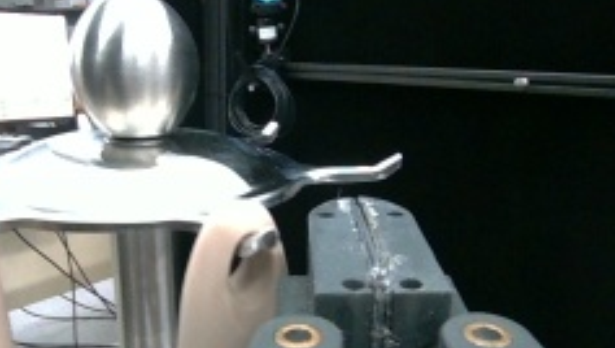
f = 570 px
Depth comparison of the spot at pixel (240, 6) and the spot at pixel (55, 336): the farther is the spot at pixel (55, 336).
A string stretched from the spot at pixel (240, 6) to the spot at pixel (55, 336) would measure 4.7 feet.
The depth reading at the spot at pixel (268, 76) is 4.5 feet.
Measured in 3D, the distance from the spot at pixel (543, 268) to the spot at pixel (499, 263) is 0.3 feet.
